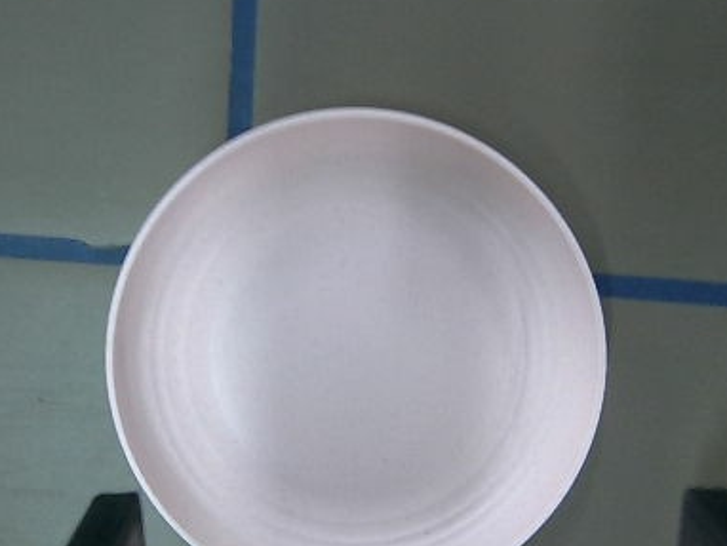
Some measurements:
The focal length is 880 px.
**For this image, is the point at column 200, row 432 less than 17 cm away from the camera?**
No

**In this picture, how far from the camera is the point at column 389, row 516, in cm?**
37.9 cm

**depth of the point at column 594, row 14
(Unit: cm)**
38.1 cm

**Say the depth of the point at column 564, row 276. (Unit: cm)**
36.3 cm

